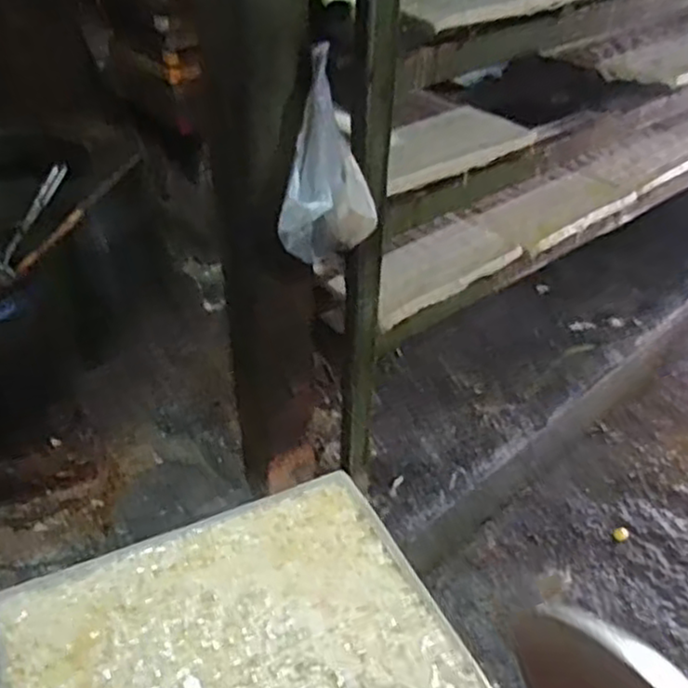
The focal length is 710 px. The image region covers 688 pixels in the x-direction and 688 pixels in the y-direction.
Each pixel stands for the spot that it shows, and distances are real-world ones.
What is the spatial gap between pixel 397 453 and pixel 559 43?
145.1 centimetres

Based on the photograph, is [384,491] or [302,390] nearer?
[302,390]

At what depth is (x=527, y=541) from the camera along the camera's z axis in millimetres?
1972

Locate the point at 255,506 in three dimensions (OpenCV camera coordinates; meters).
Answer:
(-0.137, 0.249, 1.094)

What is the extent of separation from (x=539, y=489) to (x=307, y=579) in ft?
4.422

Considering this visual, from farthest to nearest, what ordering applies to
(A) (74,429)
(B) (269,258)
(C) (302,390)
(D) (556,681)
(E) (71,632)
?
1. (A) (74,429)
2. (C) (302,390)
3. (B) (269,258)
4. (E) (71,632)
5. (D) (556,681)

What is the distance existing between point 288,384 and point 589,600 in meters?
0.923

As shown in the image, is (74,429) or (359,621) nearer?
(359,621)

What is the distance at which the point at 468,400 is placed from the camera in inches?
102.28

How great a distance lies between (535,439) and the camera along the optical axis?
92.44 inches

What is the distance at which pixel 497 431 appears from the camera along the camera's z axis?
2.369 metres

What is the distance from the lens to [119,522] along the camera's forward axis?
2.008m

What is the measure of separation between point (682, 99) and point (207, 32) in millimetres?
1714

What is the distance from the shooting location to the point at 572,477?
220.0cm

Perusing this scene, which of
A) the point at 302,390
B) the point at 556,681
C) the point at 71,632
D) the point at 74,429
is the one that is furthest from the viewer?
the point at 74,429

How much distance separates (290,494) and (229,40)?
0.831 meters

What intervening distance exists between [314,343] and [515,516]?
799 mm

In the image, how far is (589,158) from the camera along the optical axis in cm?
252.0

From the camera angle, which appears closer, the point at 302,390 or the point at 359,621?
the point at 359,621

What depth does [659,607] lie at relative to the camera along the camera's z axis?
1.819m

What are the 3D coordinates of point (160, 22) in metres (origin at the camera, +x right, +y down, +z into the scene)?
(-0.664, -1.161, 2.512)

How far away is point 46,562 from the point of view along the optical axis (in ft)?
6.187

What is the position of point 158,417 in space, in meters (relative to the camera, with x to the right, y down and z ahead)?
(-0.593, 0.236, 2.247)
